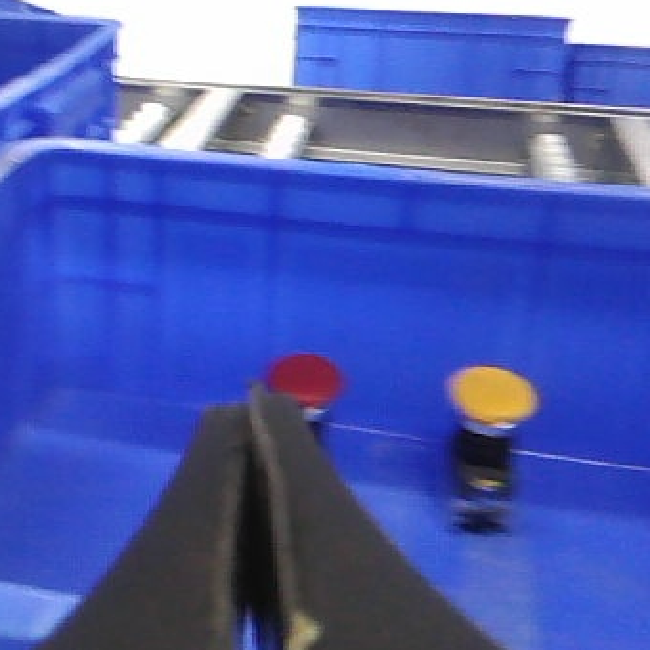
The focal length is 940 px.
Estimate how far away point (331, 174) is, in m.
0.484
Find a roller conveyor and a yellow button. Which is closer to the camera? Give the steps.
Roller conveyor: pixel (494, 144), depth ≈ 120.4 cm
Yellow button: pixel (494, 396), depth ≈ 44.8 cm
Compare the depths: 44.8 < 120.4
Closer to the camera: yellow button
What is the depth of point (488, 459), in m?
0.456
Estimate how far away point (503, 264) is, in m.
0.485
